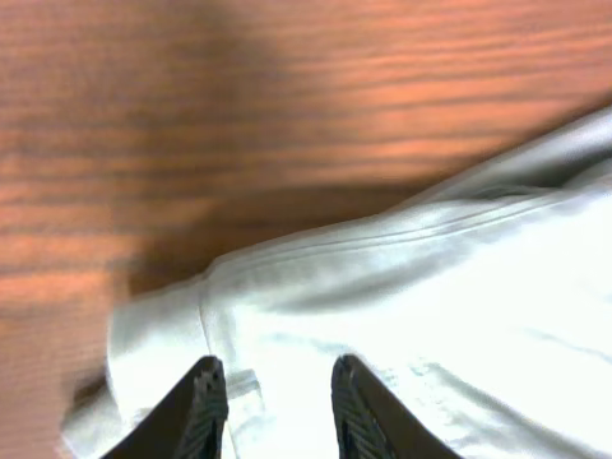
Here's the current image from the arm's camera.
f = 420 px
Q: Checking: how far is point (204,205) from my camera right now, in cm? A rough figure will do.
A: 18 cm
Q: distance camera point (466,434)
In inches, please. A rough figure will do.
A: 8 in
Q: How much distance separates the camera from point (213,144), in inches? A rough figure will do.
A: 7 in
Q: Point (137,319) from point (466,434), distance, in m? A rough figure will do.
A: 0.16 m
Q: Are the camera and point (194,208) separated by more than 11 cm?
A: Yes
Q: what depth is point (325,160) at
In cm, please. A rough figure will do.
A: 19 cm
